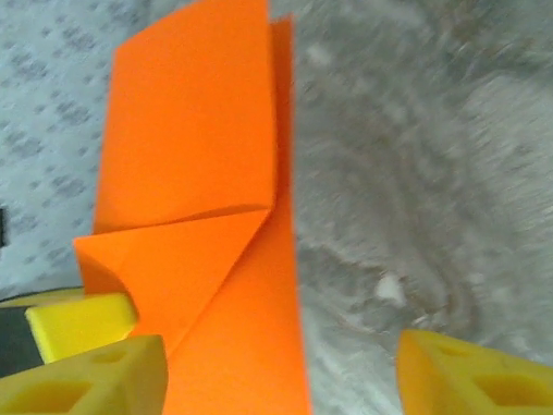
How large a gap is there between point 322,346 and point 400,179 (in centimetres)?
13.5

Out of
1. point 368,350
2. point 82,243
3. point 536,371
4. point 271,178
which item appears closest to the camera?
point 536,371

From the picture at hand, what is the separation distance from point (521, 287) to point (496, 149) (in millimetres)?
66

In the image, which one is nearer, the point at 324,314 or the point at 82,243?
the point at 82,243

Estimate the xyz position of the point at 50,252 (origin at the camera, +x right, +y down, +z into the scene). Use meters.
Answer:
(-0.353, 0.070, 0.665)

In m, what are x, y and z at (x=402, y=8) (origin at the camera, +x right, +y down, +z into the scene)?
(0.077, -0.122, 0.253)

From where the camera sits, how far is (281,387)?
0.170 metres

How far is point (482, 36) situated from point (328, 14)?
5.20 inches

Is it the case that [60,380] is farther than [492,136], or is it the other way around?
[492,136]

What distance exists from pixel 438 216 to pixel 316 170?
0.109 meters

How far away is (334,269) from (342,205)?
45 mm

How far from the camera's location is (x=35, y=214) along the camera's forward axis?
64.8 cm

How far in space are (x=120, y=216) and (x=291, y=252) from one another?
0.084 m

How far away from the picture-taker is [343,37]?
296 mm

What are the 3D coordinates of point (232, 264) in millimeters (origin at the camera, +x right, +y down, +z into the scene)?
(-17, 22, 168)

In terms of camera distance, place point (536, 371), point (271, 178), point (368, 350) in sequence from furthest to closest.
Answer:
point (368, 350), point (271, 178), point (536, 371)

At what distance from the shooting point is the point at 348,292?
0.287 meters

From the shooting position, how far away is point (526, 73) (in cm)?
19.4

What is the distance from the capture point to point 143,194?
190 mm

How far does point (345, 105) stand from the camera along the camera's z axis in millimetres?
293

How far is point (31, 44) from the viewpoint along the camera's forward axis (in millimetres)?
620

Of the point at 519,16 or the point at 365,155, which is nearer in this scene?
the point at 519,16

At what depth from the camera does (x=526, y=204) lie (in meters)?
0.194
